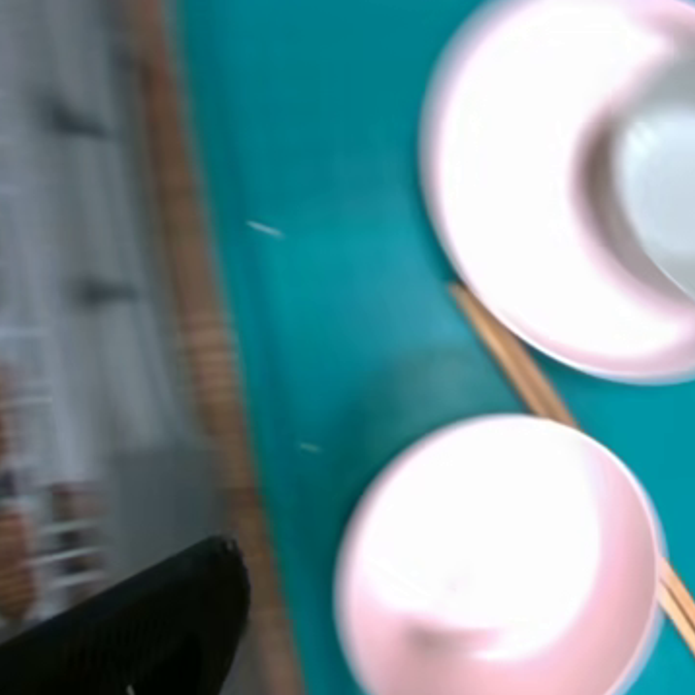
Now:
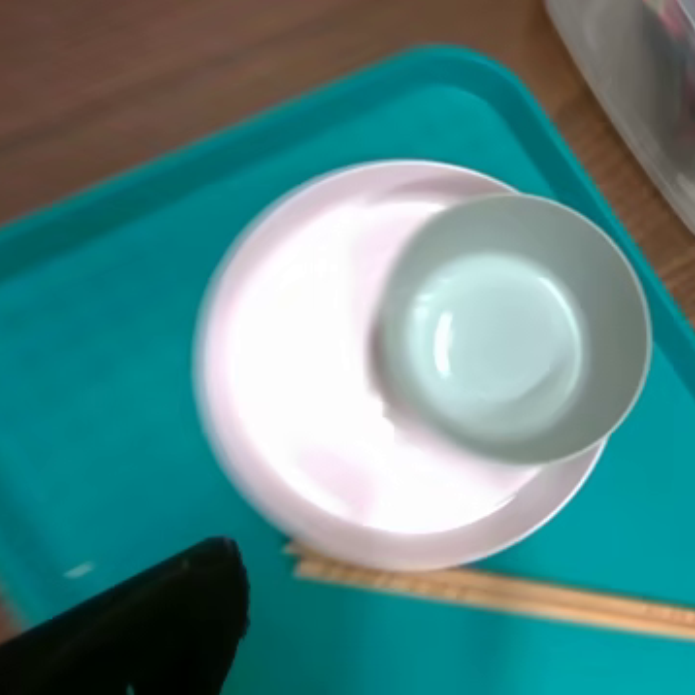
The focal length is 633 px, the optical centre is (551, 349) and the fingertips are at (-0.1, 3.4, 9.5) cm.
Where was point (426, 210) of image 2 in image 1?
[659, 49]
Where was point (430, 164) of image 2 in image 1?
[684, 6]
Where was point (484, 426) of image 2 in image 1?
[662, 266]
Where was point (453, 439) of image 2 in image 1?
[628, 268]
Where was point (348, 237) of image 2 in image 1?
[596, 44]
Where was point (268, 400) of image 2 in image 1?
[479, 160]
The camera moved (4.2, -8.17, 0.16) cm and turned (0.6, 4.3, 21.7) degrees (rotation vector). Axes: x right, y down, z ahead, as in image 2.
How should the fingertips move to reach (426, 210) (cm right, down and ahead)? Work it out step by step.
Same point in image 1: (659, 49)
Lens distortion: small
Corrected for the turn = (659, 49) rotated by (-0.6, -4.3, -21.7) degrees = (495, 48)
Disparity in y = 48 − 210 = -162 px
Pixels from centre = 48 − 349 = -301 px
Depth = (focal length × move down − pixels from centre × move ahead) / disparity = (633 × (-8.17) − (-301) × 0.16) / (-162) = (-5171.61 − (-48.16)) / (-162) = -5123.45 / (-162) = 31.6 cm
Right of the camera = (x − centre x) × depth / focal length = (426 − 551) × 31.6 / 633 = -6.2 cm
Down from the camera = (y − centre y) × depth / focal length = (210 − 349) × 31.6 / 633 = -6.9 cm
Offset = (right, down, depth) − fingertips = (-6.2, -6.9, 31.6) − (-0.1, 3.4, 9.5) = (-6.1, -10.3, 22.1) cm
Is that point where the fingertips would close? no
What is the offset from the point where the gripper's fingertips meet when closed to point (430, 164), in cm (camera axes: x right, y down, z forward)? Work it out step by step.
Same point in image 1: (684, 6)
Lens distortion: small
Corrected for the turn = (684, 6) rotated by (-0.6, -4.3, -21.7) degrees = (503, 0)
Disparity in y = 0 − 164 = -164 px
Pixels from centre = 0 − 349 = -349 px
Depth = (focal length × move down − pixels from centre × move ahead) / disparity = (633 × (-8.17) − (-349) × 0.16) / (-164) = (-5171.61 − (-55.84)) / (-164) = -5115.77 / (-164) = 31.2 cm
Right of the camera = (x − centre x) × depth / focal length = (430 − 551) × 31.2 / 633 = -6.0 cm
Down from the camera = (y − centre y) × depth / focal length = (164 − 349) × 31.2 / 633 = -9.1 cm
Offset = (right, down, depth) − fingertips = (-6.0, -9.1, 31.2) − (-0.1, 3.4, 9.5) = (-5.9, -12.5, 21.7) cm
Is that point where the fingertips would close? no
